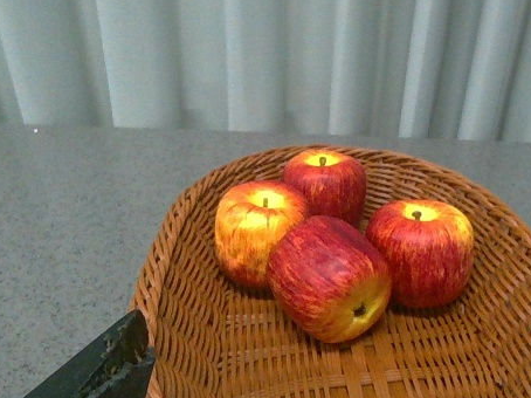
The Euclidean distance from the gripper fingertips to the apple @ (331, 282) is 15.2 centimeters.
